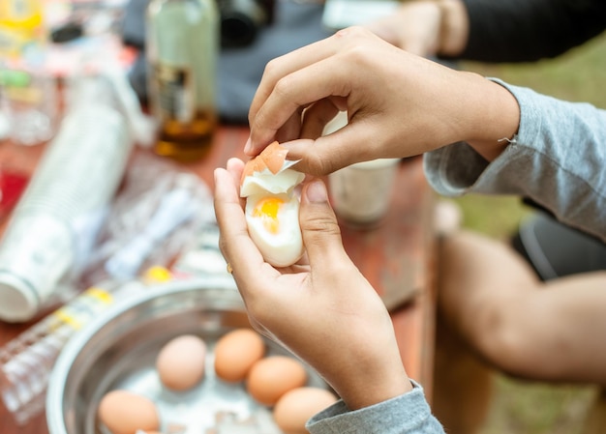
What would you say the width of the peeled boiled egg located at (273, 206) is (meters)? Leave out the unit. 0.034
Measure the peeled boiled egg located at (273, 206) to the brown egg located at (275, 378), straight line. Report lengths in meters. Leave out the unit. 0.133
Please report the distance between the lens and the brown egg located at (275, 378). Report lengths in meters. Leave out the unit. 0.696
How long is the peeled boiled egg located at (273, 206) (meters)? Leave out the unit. 0.075
